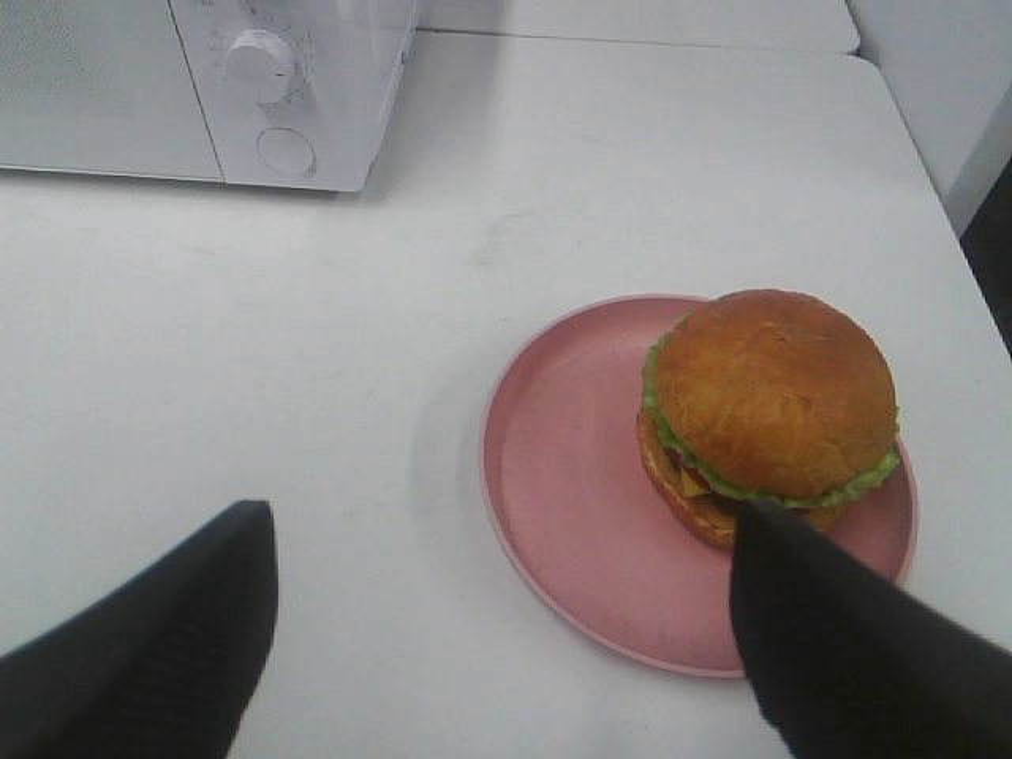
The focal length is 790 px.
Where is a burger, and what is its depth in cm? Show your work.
Position in the image: (770, 408)
Opposite edges: (640, 440), (894, 389)
Span in pixels = √((894 - 640)² + (440 - 389)²) = 259 px
Physical span ≈ 11.5 cm
Distance = focal length × physical span / span in pixels = 790 × 11.5 / 259 = 35.1 cm
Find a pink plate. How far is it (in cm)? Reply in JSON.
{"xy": [568, 490], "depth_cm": 39.7}
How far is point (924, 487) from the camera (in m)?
0.410
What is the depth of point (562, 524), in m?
0.385
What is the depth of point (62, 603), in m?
0.363
